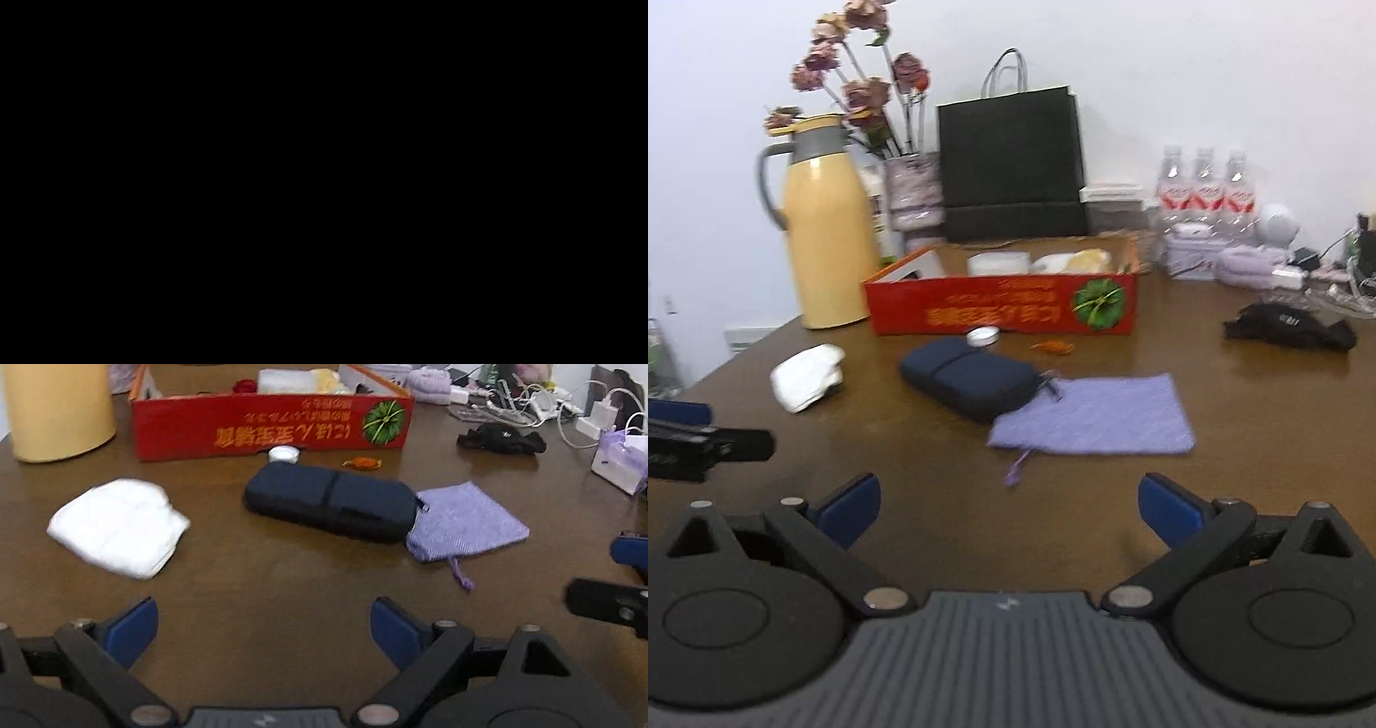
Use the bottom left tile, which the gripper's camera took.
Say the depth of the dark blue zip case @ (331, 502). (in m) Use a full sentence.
The camera sees the dark blue zip case @ (331, 502) at a depth of 0.294 m.
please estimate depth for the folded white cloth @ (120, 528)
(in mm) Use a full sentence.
The depth of the folded white cloth @ (120, 528) is 267 mm.
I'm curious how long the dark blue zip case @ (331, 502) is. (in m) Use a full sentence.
Lengthwise, the dark blue zip case @ (331, 502) comes in at around 0.139 m.
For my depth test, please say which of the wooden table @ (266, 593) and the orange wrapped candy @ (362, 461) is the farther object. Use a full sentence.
Comparing the orange wrapped candy @ (362, 461) and the wooden table @ (266, 593), the more distant object is the orange wrapped candy.
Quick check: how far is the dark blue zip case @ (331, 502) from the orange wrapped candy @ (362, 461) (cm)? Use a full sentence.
The distance of the dark blue zip case @ (331, 502) from the orange wrapped candy @ (362, 461) is about 12.9 cm.
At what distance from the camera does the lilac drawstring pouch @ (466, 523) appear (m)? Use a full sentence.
The depth of the lilac drawstring pouch @ (466, 523) is 0.317 m.
